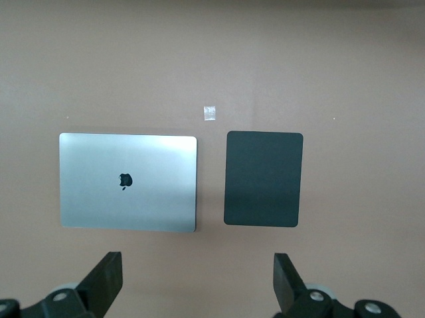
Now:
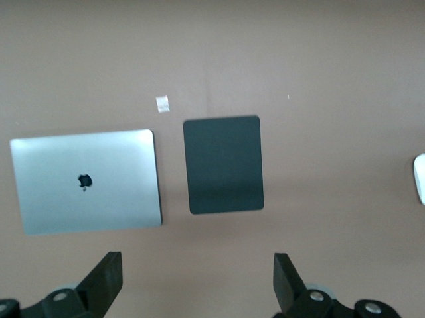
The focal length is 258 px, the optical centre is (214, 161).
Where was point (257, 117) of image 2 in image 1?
[301, 135]
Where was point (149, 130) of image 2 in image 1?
[194, 137]
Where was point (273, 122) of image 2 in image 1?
[316, 142]
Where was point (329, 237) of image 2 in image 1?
[361, 263]
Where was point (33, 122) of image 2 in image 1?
[83, 118]
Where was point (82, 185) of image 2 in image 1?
[121, 184]
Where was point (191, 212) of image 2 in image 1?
[225, 222]
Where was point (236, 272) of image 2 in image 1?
[263, 287]
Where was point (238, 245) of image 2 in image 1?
[267, 260]
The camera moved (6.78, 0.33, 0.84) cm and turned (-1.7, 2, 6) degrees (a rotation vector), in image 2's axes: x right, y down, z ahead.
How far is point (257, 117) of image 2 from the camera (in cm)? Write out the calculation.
In image 1: (301, 135)
Lens distortion: small
Corrected for the turn = (301, 135) rotated by (1.7, -2, -6) degrees = (288, 119)
Parallax in x = 288 - 257 = 31 px
Pixels from centre = 288 - 214 = 74 px
Depth = (focal length * move right - pixels from centre * move ahead) / parallax = (258 * 6.78 - 74 * 0.84) / 31 = (1749.24 - 62.16) / 31 = 1687.08 / 31 = 54.4 cm
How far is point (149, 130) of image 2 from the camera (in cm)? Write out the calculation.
In image 1: (194, 137)
Lens distortion: small
Corrected for the turn = (194, 137) rotated by (1.7, -2, -6) degrees = (182, 132)
Parallax in x = 182 - 149 = 33 px
Pixels from centre = 182 - 214 = -32 px
Depth = (focal length * move right - pixels from centre * move ahead) / parallax = (258 * 6.78 - (-32) * 0.84) / 33 = (1749.24 - (-26.88)) / 33 = 1776.12 / 33 = 53.8 cm
